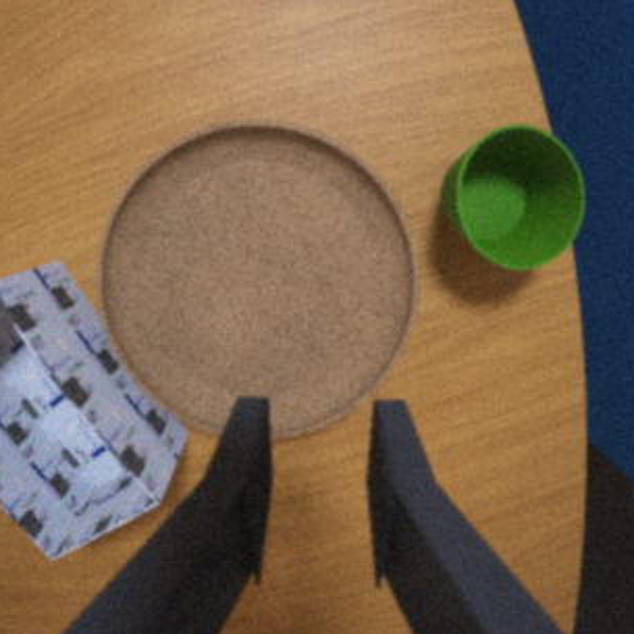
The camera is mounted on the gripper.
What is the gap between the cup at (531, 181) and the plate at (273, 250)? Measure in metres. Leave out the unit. 0.027
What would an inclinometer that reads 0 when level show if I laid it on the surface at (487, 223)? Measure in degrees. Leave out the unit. 0
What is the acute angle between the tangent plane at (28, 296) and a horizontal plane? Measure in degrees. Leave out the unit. 90
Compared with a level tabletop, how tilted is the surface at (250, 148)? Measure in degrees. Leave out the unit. 29
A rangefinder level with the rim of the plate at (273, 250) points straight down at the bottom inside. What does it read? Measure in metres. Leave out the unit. 0.021
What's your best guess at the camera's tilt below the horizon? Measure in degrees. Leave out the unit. 75
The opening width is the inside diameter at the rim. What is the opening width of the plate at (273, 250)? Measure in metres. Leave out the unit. 0.208
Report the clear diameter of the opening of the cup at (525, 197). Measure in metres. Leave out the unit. 0.082
